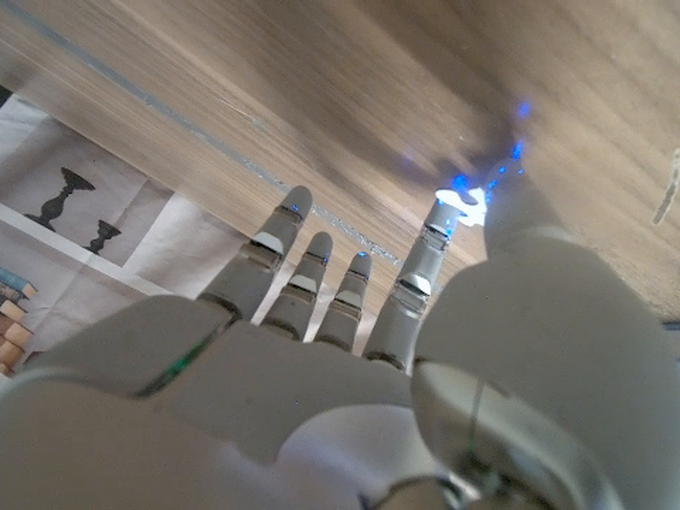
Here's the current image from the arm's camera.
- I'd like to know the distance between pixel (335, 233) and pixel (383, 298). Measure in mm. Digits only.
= 149
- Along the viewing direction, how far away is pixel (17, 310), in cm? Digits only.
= 44.2
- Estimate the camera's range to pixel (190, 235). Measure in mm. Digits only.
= 500
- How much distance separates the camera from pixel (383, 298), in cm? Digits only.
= 41.3
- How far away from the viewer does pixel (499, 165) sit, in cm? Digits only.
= 12.9
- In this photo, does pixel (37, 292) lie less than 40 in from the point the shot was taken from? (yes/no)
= yes
